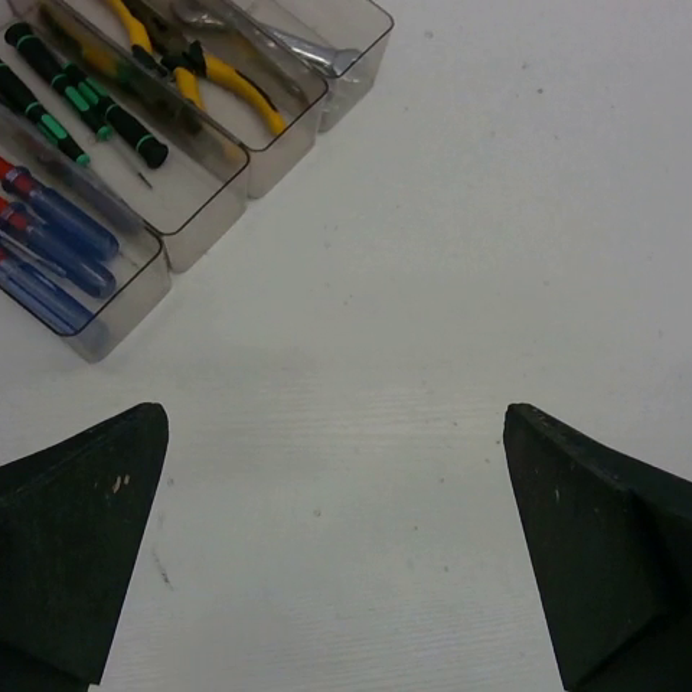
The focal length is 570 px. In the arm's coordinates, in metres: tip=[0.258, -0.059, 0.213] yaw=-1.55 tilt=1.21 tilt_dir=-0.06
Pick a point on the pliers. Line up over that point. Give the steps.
Pliers: pixel (152, 35)
Where the gripper would land: (276, 487)
Error right in the image ≈ -0.109 m
Error up in the image ≈ 0.329 m
Image right, in the arm's axes = (cos(yaw), sin(yaw)) = (cos(-1.55), sin(-1.55)) = (0.021, -1.000)
Image up, in the arm's axes = (-sin(yaw), cos(yaw)) = (1.000, 0.021)
Move = error right · image right + error up · image up = -0.109 · (0.021, -1.000) + 0.329 · (1.000, 0.021) = (0.327, 0.116) m
Goal = tip + move = (0.258, -0.059) + (0.327, 0.116) = (0.585, 0.057) m
Length of the move = √(0.327² + 0.116²) = 0.347 m
Lined up already (within 0.02 m)? 0.347 ≥ 0.02, so no
